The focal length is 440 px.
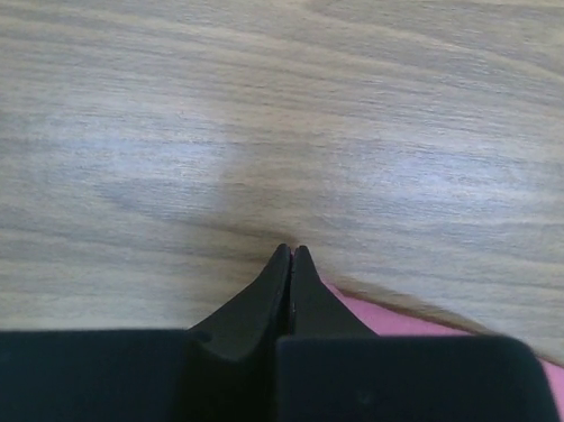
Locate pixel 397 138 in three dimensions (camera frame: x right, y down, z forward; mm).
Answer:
(40, -25, 150)

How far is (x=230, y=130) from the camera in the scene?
14.7 cm

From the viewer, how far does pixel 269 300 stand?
0.316 ft

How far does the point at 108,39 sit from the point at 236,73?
0.135ft

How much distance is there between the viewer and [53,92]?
14.3 centimetres

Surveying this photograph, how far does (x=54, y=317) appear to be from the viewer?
6.11 inches

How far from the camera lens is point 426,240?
6.18 inches

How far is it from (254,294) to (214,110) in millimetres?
71

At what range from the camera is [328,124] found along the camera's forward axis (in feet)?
0.487

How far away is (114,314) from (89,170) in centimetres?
5.0

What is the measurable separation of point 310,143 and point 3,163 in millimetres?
99

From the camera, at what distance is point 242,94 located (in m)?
0.145

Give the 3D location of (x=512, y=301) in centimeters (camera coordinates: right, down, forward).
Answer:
(8.8, 3.5, 16.3)

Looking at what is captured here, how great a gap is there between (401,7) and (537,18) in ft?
0.162

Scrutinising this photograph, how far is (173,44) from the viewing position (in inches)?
5.58

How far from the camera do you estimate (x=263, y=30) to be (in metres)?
0.142

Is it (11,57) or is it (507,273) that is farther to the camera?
(507,273)

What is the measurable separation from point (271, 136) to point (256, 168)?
0.039 ft

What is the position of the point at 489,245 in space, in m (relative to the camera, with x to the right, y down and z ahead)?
(0.077, 0.013, 0.159)
